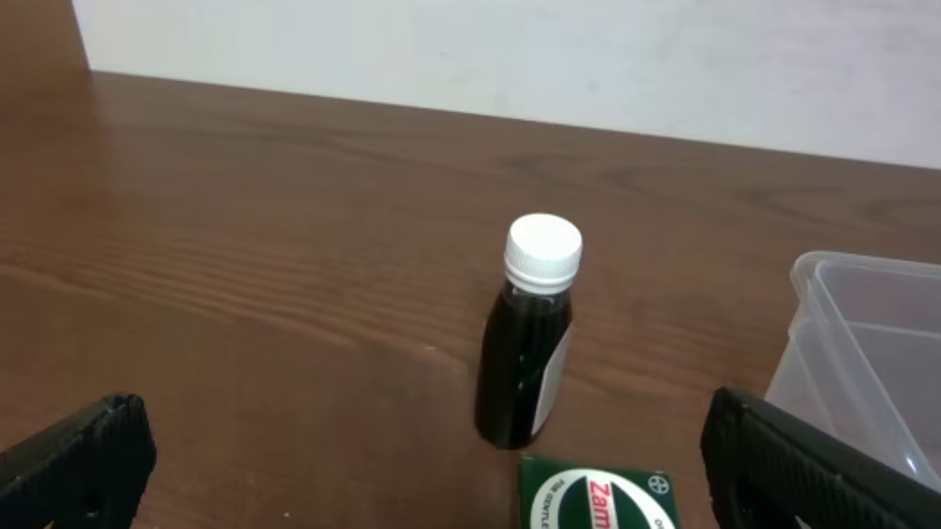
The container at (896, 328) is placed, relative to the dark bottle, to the right in this shot.
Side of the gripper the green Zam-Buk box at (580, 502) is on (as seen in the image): right
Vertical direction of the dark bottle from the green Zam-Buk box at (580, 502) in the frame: up
